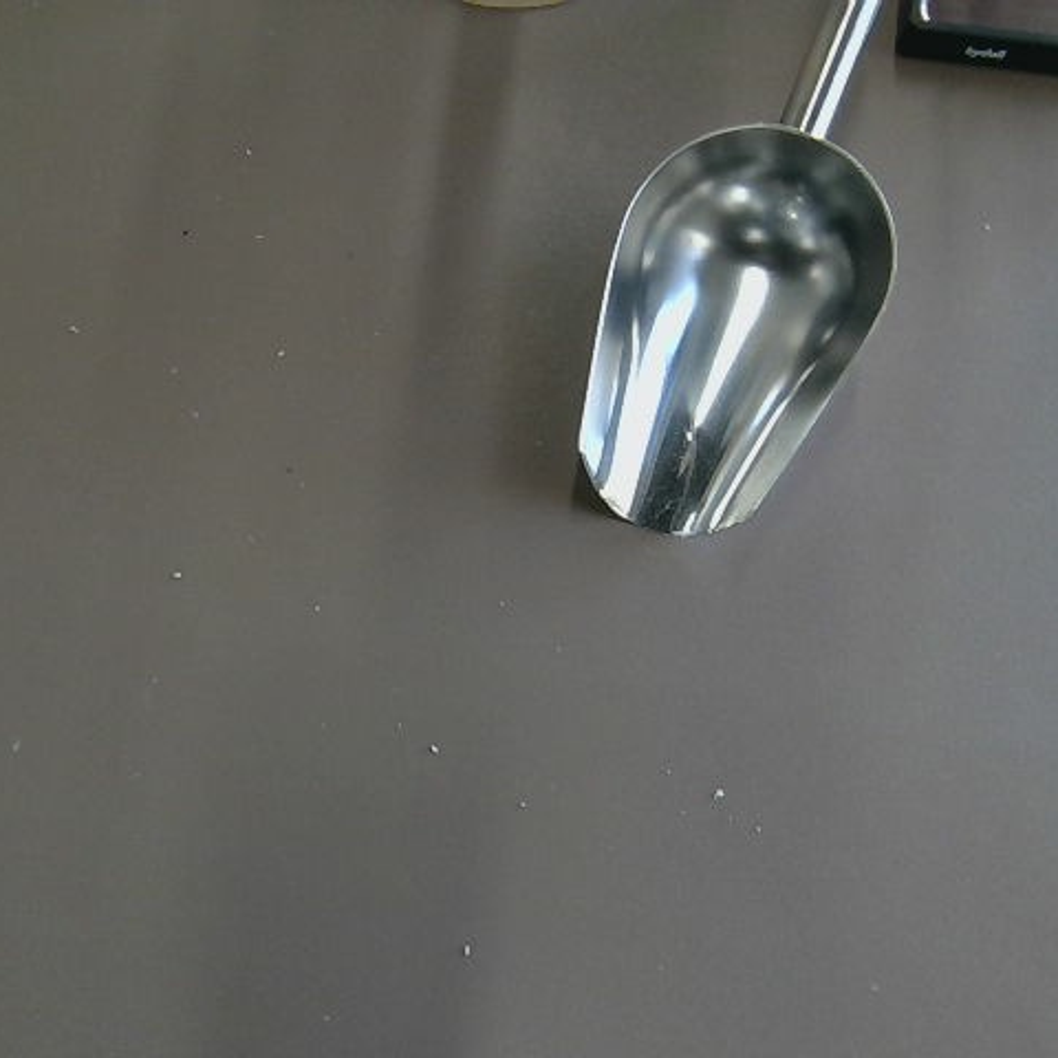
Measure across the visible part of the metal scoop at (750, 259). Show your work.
Actual span ≈ 9.7 cm
Edge pixels: (635, 192), (869, 329)
Apparent span = sqrt((869 - 635)^2 + (329 - 192)^2) = 271 px
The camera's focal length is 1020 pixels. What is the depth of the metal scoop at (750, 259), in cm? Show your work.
Depth = focal length * actual span / apparent span = 1020 * 9.7 / 271 = 36.5 cm
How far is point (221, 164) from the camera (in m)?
0.425
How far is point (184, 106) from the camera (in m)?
0.432
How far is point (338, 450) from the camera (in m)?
0.395
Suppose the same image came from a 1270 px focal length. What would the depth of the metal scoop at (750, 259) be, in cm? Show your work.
Depth = focal length * actual span / apparent span = 1270 * 9.7 / 271 = 45.5 cm
